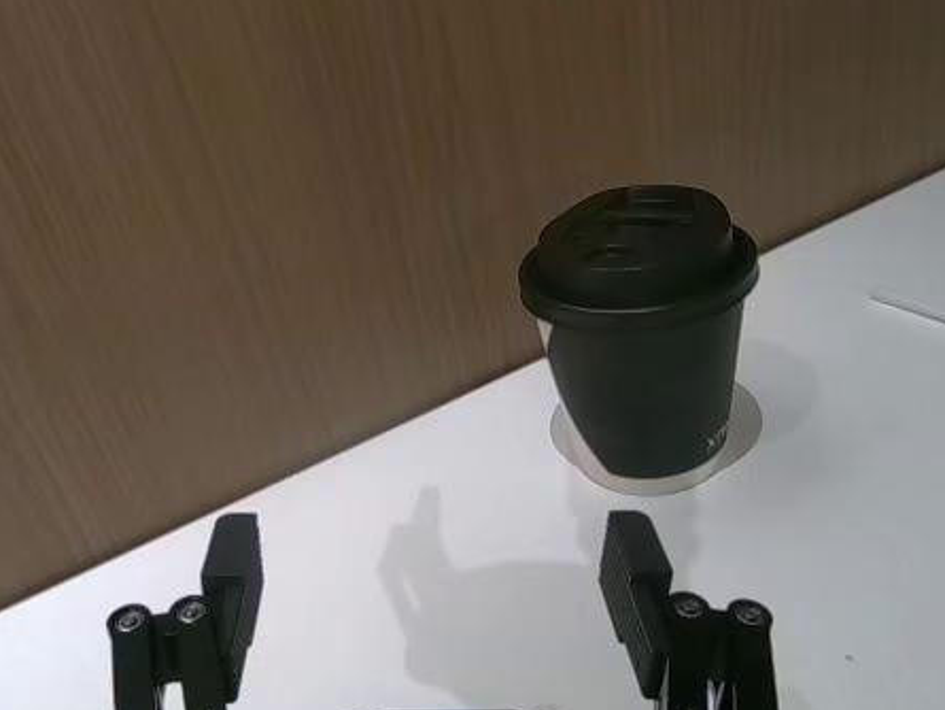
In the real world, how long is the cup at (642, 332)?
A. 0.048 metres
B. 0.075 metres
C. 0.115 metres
C.
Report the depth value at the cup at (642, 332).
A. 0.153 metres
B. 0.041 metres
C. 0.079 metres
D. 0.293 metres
D.
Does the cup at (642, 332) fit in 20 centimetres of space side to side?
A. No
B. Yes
B.
